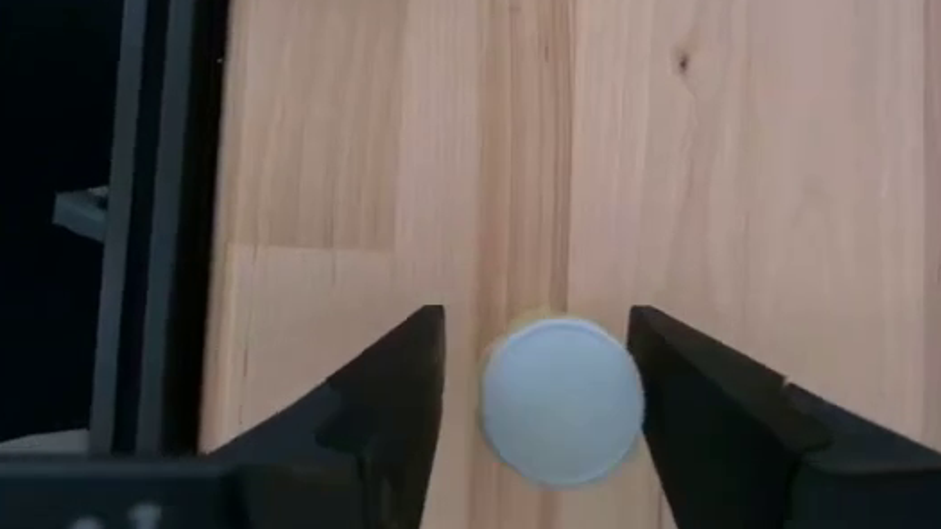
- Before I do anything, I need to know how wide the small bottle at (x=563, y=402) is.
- 1.0 inches.
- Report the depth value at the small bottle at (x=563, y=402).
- 3.6 inches.
